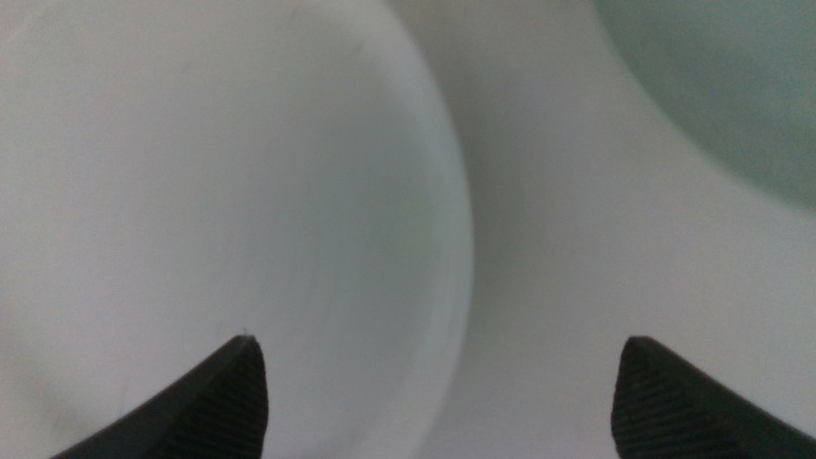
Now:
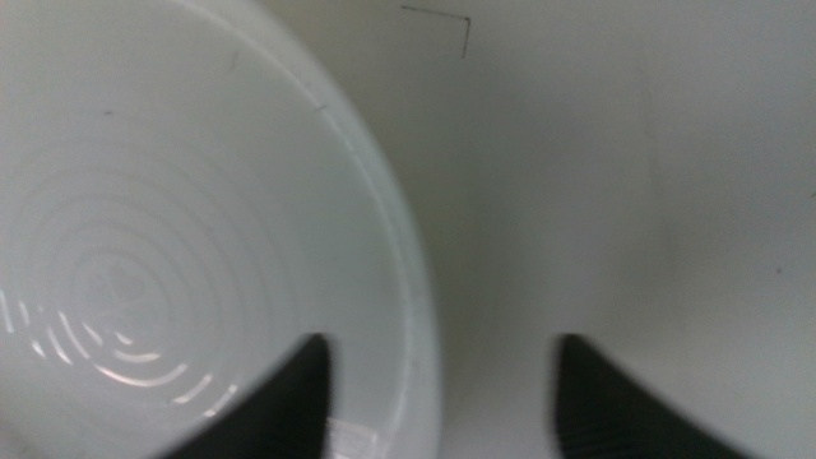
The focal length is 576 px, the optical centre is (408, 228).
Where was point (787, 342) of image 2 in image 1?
[65, 239]
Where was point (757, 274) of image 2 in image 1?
[30, 205]
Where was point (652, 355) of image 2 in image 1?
[12, 278]
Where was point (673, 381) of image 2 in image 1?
[31, 290]
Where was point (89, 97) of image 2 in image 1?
out of view
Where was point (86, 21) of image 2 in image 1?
out of view
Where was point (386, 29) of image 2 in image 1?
out of view
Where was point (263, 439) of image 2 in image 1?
on the gripper
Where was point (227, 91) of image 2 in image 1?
out of view
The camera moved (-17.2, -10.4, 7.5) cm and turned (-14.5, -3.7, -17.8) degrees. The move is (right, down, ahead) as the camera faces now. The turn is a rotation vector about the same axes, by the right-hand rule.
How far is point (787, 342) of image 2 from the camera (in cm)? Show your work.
Match in image 1: (65, 239)
Lens distortion: small
Corrected for the turn = (65, 239) rotated by (14.5, 3.7, 17.8) degrees = (133, -8)
Shift in x = 133 − 787 = -654 px
Pixels from centre = 133 − 408 = -275 px
Depth = (focal length × move right − pixels from centre × move ahead) / shift = (576 × (-17.2) − (-275) × 7.5) / (-654) = (-9907.2 − (-2062.5)) / (-654) = -7844.7 / (-654) = 12.0 cm
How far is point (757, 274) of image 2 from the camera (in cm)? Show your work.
Match in image 1: (30, 205)
Lens distortion: small
Corrected for the turn = (30, 205) rotated by (14.5, 3.7, 17.8) degrees = (106, -54)
Shift in x = 106 − 757 = -651 px
Pixels from centre = 106 − 408 = -302 px
Depth = (focal length × move right − pixels from centre × move ahead) / shift = (576 × (-17.2) − (-302) × 7.5) / (-651) = (-9907.2 − (-2265)) / (-651) = -7642.2 / (-651) = 11.7 cm
